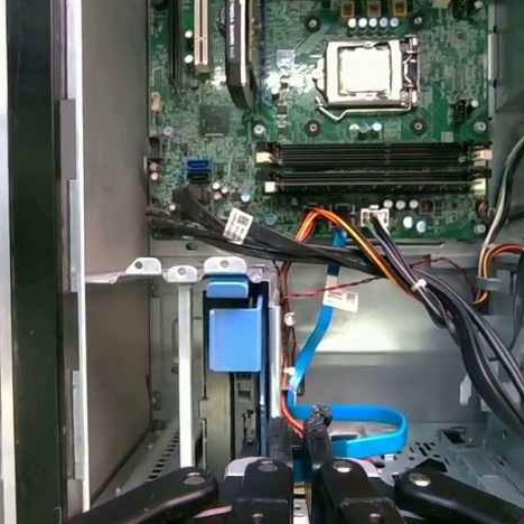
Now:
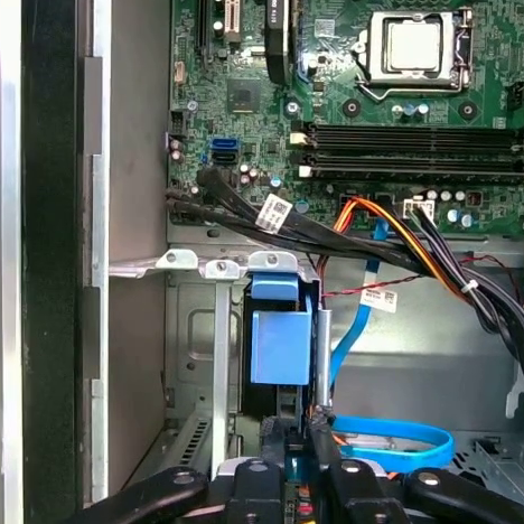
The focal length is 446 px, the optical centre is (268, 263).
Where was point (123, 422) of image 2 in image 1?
[108, 418]
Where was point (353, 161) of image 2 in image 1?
[314, 176]
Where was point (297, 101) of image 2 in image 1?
[263, 123]
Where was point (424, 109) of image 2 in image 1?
[378, 126]
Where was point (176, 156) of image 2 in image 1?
[154, 177]
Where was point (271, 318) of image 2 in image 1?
[226, 314]
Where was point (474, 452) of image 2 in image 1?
[439, 442]
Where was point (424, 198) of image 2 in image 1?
[380, 207]
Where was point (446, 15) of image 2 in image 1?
[393, 42]
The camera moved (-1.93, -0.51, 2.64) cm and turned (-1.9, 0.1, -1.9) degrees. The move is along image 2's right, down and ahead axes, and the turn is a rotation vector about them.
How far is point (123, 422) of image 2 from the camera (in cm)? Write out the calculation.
Match in image 1: (108, 418)
Lens distortion: small
Without the rotation = (108, 418) rotated by (1.9, -0.1, 1.9) degrees = (104, 396)
Parallax in y = 396 − 422 = -26 px
Pixels from centre = 396 − 263 = 133 px
Depth = (focal length × move down − pixels from centre × move ahead) / parallax = (446 × (-0.51) − 133 × 2.64) / (-26) = (-227.46 − 351.12) / (-26) = -578.58 / (-26) = 22.3 cm
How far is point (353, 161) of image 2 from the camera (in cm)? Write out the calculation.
Match in image 1: (314, 176)
Lens distortion: small
Without the rotation = (314, 176) rotated by (1.9, -0.1, 1.9) degrees = (317, 162)
Parallax in x = 317 − 353 = -36 px
Pixels from centre = 317 − 268 = 49 px
Depth = (focal length × move right − pixels from centre × move ahead) / parallax = (446 × (-1.93) − 49 × 2.64) / (-36) = (-860.78 − 129.36) / (-36) = -990.14 / (-36) = 27.5 cm
